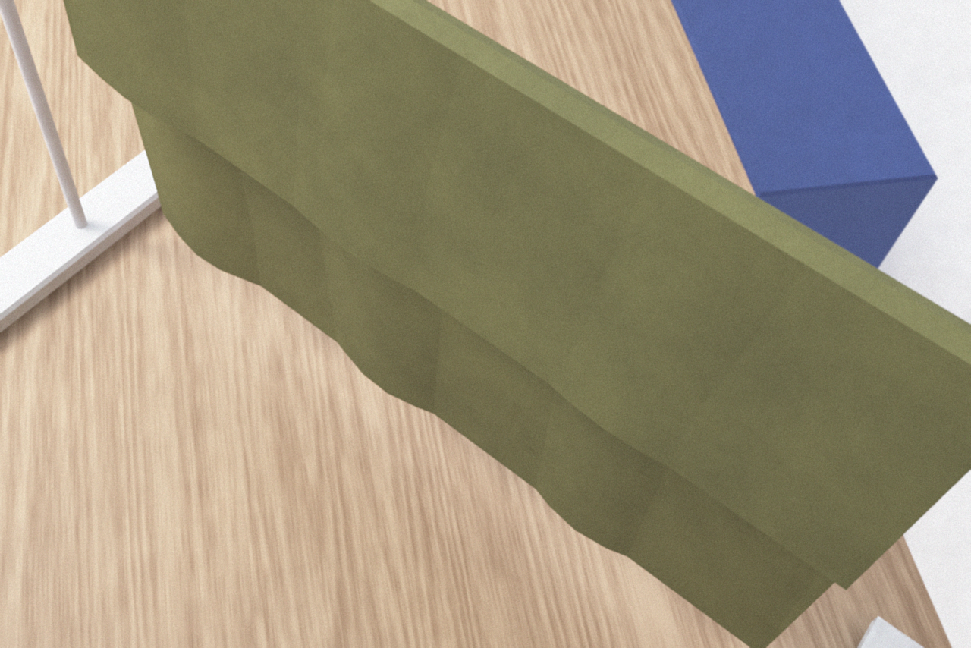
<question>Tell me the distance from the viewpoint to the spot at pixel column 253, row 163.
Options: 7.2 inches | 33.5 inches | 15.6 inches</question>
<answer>15.6 inches</answer>
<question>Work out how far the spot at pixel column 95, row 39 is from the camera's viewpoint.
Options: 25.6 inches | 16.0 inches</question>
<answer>16.0 inches</answer>
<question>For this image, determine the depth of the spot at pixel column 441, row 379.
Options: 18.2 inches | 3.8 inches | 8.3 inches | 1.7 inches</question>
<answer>18.2 inches</answer>
